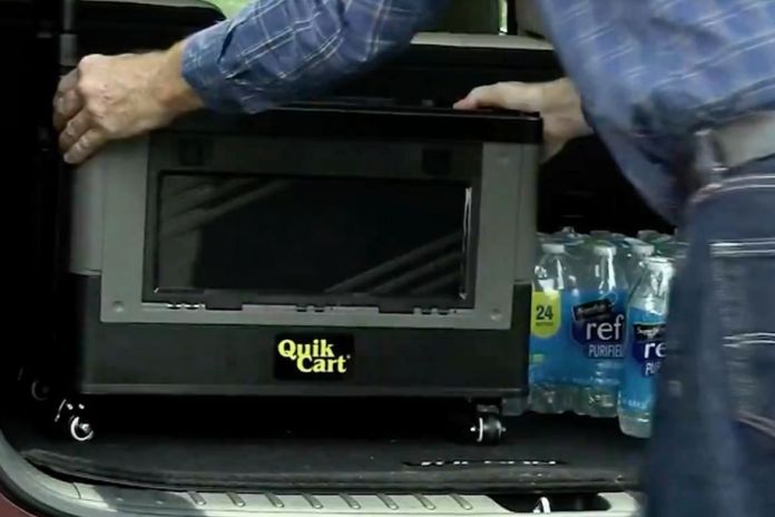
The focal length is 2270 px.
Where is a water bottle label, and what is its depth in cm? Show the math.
Position in the image: (643, 359)
Edges: (636, 410), (649, 312)
Apparent size = sqrt((649 - 636)^2 + (410 - 312)^2) = 99 px
Real size ≈ 10.8 cm
Depth = focal length * real size / apparent size = 2270 * 10.8 / 99 = 247.6 cm
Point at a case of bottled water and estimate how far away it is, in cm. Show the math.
Position in the image: (598, 325)
Edges: (582, 412), (614, 234)
Apparent size = sqrt((614 - 582)^2 + (412 - 234)^2) = 181 px
Real size ≈ 20.6 cm
Depth = focal length * real size / apparent size = 2270 * 20.6 / 181 = 258.4 cm
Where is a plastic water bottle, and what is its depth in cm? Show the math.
Position in the image: (645, 345)
Edges: (631, 435), (658, 256)
Apparent size = sqrt((658 - 631)^2 + (435 - 256)^2) = 181 px
Real size ≈ 19.7 cm
Depth = focal length * real size / apparent size = 2270 * 19.7 / 181 = 247.1 cm
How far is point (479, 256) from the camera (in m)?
2.311
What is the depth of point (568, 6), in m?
1.771
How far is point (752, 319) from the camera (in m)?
1.692
